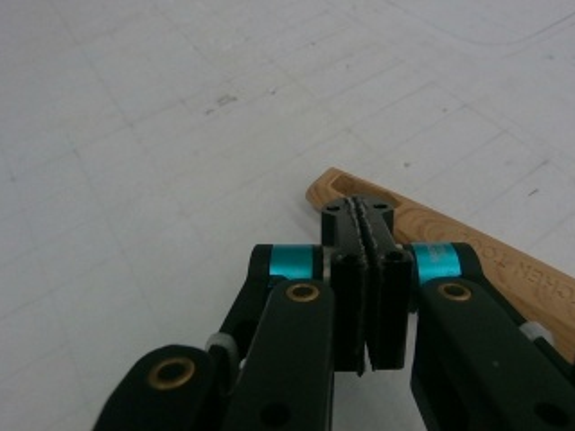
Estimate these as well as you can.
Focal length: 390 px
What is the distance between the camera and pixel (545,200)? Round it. 12 cm
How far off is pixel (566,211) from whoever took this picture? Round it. 12 cm
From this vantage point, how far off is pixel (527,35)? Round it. 18 cm
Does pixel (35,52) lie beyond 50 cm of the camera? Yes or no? no
